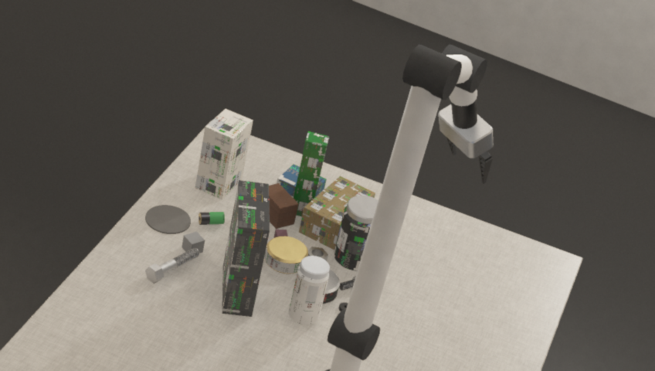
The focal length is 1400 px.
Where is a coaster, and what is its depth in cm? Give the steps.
Location: (167, 219)
Endpoints: (145, 219), (190, 219)
Size in the image = 190 − 145 = 45 px
Real size ≈ 9.2 cm
Distance = focal length × real size / size in the image = 1400 × 9.2 / 45 = 286.2 cm
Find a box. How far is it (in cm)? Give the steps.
Location: (223, 154)
Endpoints: (215, 196), (231, 111)
Size in the image = √((231 − 215)² + (196 − 111)²) = 86 px
Real size ≈ 18.3 cm
Distance = focal length × real size / size in the image = 1400 × 18.3 / 86 = 297.9 cm
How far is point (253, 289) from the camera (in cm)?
263.2
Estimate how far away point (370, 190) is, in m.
2.975
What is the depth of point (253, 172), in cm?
306.5
